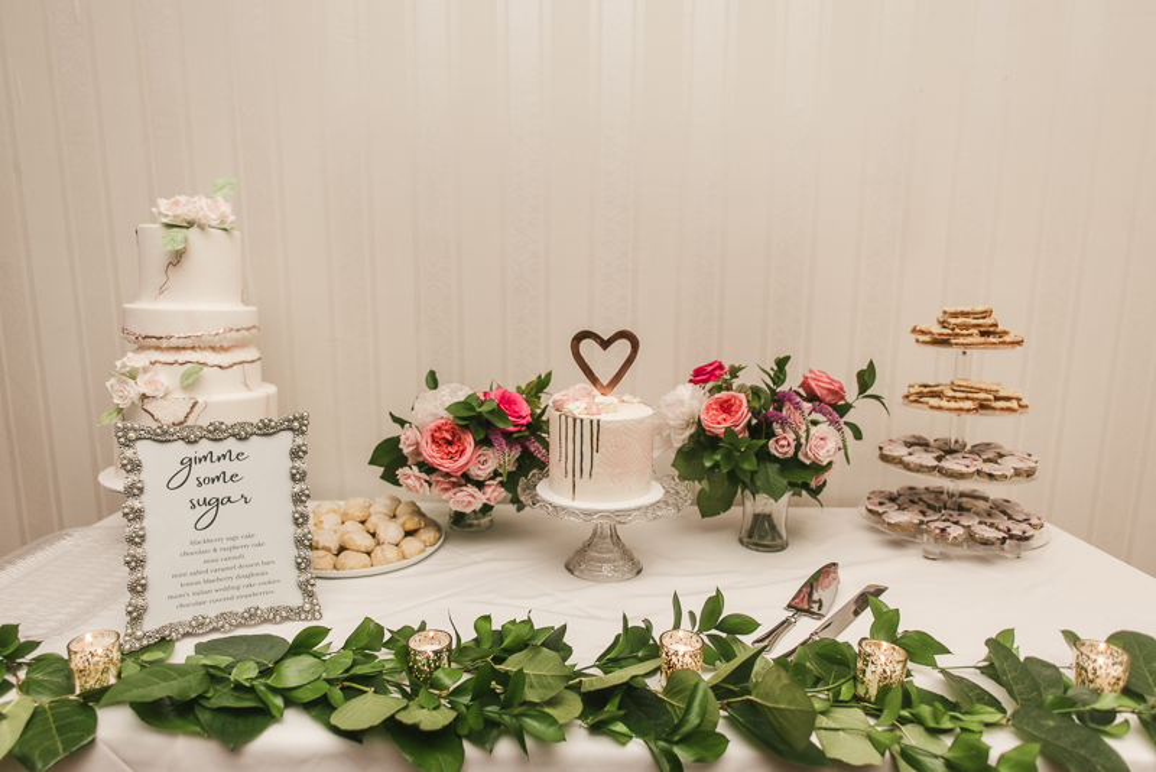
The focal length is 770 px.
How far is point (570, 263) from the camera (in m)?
1.50
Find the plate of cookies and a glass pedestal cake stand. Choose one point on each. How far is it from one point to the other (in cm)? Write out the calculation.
Plate of cookies: pixel (370, 537), depth ≈ 122.5 cm
Glass pedestal cake stand: pixel (607, 524), depth ≈ 116.9 cm
Difference in the image plane ≈ 37.7 cm
Depth difference = 122.5 − 116.9 = 5.6 cm
Distance = √(difference in the image plane² + depth difference²) = √(37.7² + 5.6²) = 38.1 cm
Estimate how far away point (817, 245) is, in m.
1.50
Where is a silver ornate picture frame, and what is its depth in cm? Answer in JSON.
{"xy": [214, 512], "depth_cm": 100.1}
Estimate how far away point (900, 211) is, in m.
1.49
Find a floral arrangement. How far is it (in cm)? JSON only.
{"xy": [759, 432], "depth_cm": 128.0}
